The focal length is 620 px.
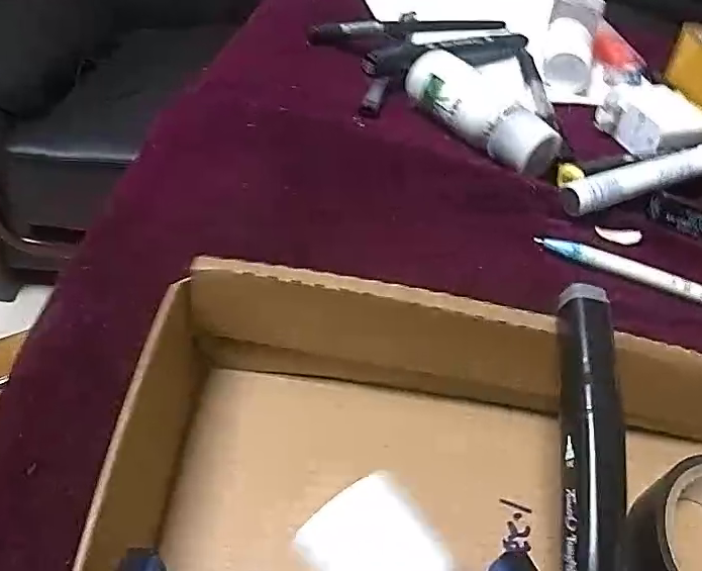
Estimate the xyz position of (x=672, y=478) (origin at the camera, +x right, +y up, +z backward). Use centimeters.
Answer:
(9.6, -5.3, -15.9)

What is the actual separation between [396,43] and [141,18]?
1.03 meters

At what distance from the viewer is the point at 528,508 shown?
163 millimetres

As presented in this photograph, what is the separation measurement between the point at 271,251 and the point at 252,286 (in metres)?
0.07

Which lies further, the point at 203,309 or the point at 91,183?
the point at 91,183

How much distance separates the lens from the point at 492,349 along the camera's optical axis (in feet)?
0.56

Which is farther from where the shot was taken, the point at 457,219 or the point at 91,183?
the point at 91,183

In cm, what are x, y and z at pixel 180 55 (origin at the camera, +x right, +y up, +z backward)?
(-31.7, 45.2, -110.5)

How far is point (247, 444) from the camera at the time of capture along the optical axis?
0.550 feet

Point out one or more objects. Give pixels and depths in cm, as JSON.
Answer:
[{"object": "box", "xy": [176, 409], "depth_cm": 15.9}]

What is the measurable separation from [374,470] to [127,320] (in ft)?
0.31

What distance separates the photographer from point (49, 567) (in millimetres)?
138

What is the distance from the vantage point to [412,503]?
146 mm

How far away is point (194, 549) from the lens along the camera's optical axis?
0.485 feet

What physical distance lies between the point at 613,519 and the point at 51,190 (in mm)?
1003

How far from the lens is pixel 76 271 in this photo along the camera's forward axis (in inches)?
8.29

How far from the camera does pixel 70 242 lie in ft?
3.37

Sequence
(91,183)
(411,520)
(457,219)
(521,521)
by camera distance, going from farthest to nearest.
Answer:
1. (91,183)
2. (457,219)
3. (521,521)
4. (411,520)
